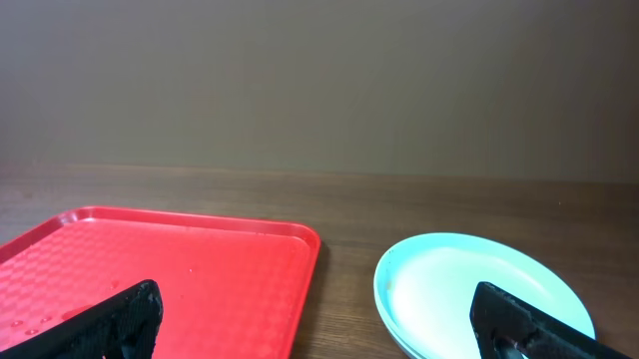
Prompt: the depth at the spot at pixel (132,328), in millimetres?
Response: 80

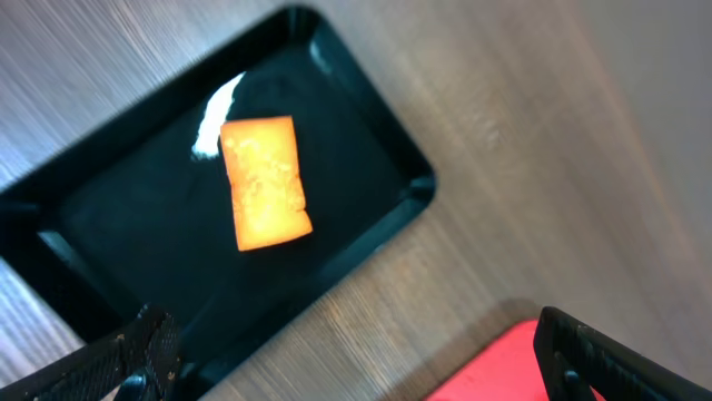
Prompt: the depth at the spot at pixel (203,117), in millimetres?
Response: 281

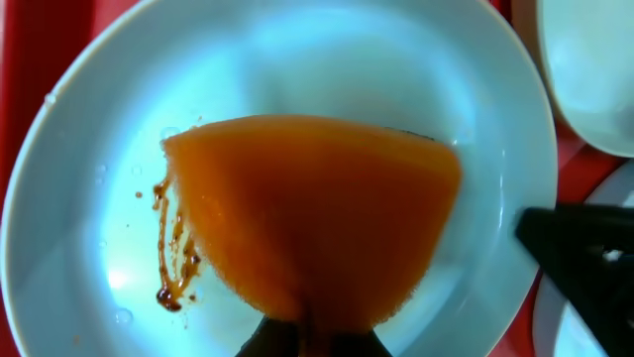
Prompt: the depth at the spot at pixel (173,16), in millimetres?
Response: 83

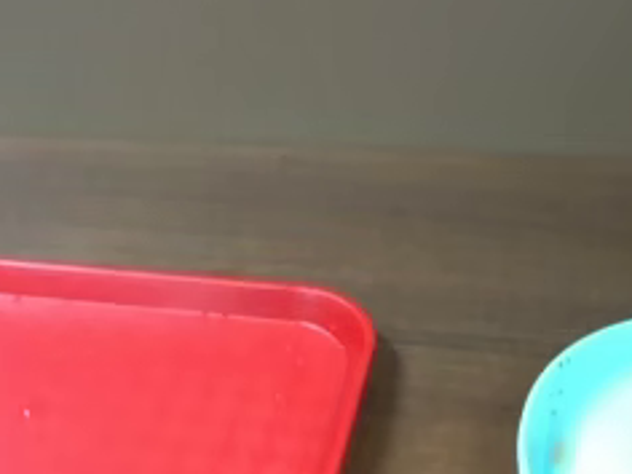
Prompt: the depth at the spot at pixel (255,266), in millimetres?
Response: 503

